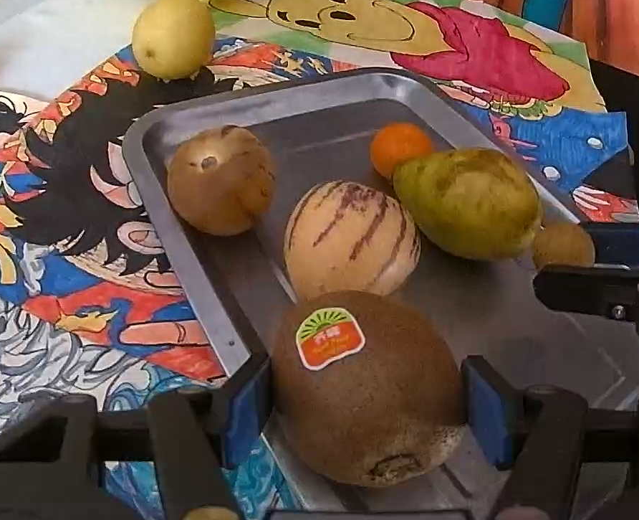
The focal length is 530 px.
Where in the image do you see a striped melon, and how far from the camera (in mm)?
(352, 239), 190 mm

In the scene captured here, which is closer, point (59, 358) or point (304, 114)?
point (59, 358)

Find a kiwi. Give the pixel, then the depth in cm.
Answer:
(367, 386), 13.3 cm

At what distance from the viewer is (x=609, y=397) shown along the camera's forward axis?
0.198 m

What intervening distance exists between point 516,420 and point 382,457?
0.041 metres

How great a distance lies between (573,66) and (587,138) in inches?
7.44

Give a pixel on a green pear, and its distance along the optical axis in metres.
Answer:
[467,203], 0.217 metres

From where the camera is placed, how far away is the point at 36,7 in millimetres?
394

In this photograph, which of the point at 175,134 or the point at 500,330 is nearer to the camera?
the point at 500,330

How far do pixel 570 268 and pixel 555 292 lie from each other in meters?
0.011

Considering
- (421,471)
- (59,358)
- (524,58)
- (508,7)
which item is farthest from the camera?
(508,7)

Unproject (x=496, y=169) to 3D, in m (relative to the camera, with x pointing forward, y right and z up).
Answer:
(0.214, 0.075, 0.038)

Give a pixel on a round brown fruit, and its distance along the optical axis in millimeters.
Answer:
[221, 190], 216 millimeters

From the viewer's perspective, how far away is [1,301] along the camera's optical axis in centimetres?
19.3

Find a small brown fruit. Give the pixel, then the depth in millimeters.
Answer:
(561, 246), 194 millimeters

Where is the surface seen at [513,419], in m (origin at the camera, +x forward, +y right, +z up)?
(0.106, 0.041, -0.035)

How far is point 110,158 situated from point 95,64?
0.116 m

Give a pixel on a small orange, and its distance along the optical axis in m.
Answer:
(400,149), 0.266 m

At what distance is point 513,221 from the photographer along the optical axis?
0.214 meters

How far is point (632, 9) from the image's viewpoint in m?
0.652

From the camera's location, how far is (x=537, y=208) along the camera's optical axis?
0.219 m

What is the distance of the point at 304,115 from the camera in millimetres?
312

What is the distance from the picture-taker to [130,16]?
39.2 centimetres
